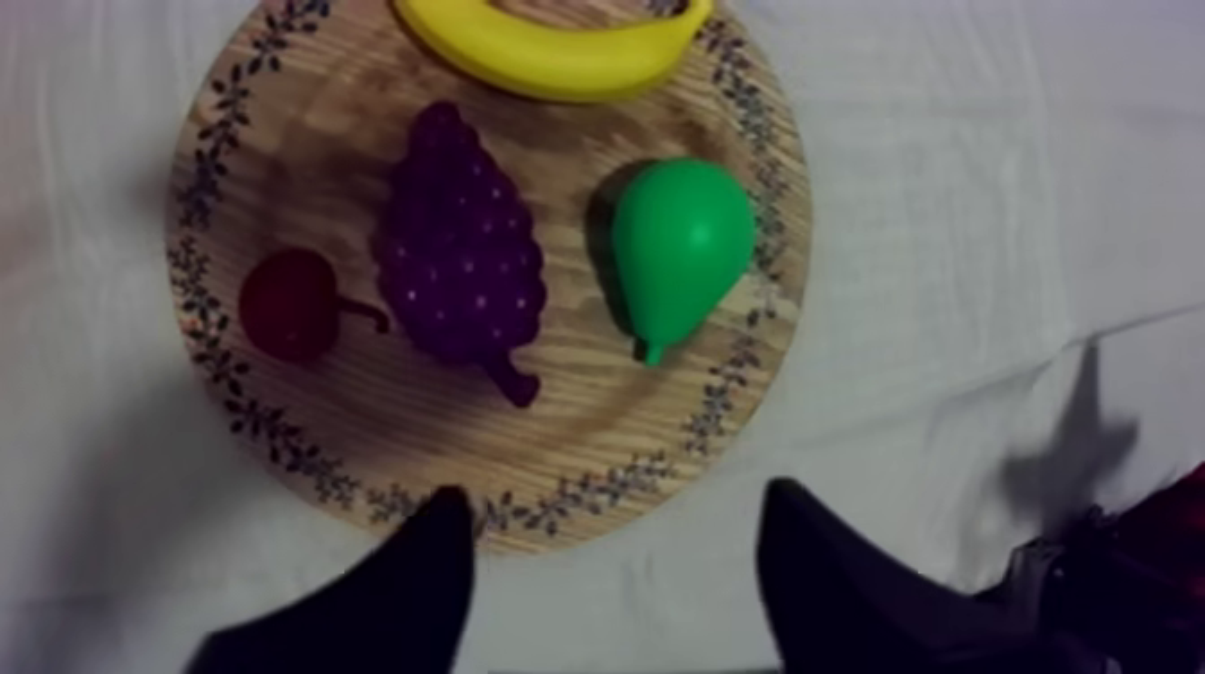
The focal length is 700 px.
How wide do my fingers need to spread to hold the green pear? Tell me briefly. About 63 millimeters across.
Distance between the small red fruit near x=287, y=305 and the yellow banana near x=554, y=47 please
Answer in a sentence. I'd say 161 millimeters.
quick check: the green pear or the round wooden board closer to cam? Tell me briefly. Should be the green pear.
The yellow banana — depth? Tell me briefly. 287 millimeters from the camera.
